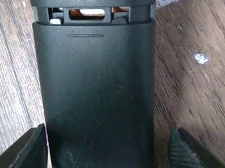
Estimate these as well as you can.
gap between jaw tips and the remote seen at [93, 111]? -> Approximately 21 millimetres
